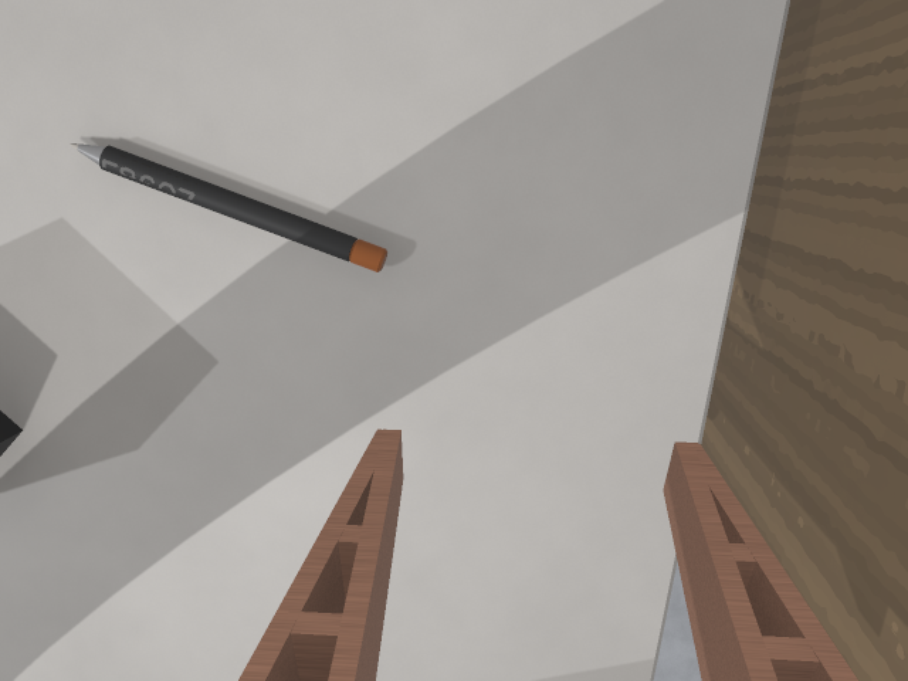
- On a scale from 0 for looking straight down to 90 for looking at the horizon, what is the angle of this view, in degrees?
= 15
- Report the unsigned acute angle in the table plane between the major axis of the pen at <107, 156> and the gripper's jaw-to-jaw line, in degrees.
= 18
